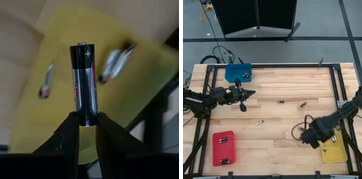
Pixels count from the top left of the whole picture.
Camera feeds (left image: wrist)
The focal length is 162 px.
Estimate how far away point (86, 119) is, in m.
0.10
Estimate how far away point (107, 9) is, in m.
0.17
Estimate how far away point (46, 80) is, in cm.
20.3
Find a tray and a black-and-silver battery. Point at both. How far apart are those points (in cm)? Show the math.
Tray: at (55, 117), depth: about 24.7 cm
Black-and-silver battery: at (83, 79), depth: about 8.9 cm
Gap in the image plane: about 5.6 cm
Depth gap = 24.7 - 8.9 = 15.8 cm
Total distance = sqrt(gap in the image plane^2 + depth gap^2) = sqrt(5.6^2 + 15.8^2) = 16.8 cm
